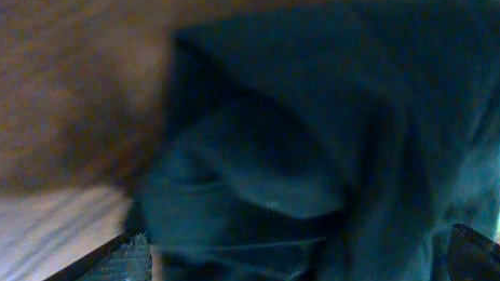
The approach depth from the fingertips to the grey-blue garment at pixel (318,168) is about 0.7 in.
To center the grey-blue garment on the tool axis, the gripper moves 0.2 in right and 0.5 in up.
